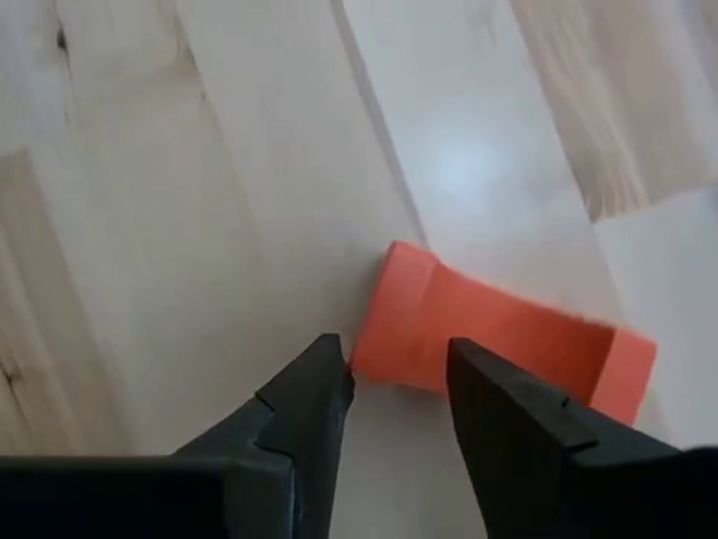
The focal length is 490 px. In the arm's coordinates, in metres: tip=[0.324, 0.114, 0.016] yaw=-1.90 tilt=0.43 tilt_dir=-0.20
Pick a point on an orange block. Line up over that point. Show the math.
Orange block: at (382, 337)
Going straight down, the gripper lands at: (398, 355)
Error right in the picture ≈ -0.004 m
Error up in the picture ≈ 0.004 m
Picture right, in the arm's axes = (cos(yaw), sin(yaw)) = (cos(-1.90), sin(-1.90)) = (-0.323, -0.946)
Picture up, in the arm's axes = (-sin(yaw), cos(yaw)) = (0.946, -0.323)
Move = error right * picture right + error up * picture up = -0.004 * (-0.323, -0.946) + 0.004 * (0.946, -0.323) = (0.005, 0.002) m
Goal = tip + move = (0.324, 0.114) + (0.005, 0.002) = (0.329, 0.116) m
Distance to move = sqrt(0.005^2 + 0.002^2) = 0.005 m
Lined up before the move (within 0.02 m)? 0.005 < 0.02, so yes
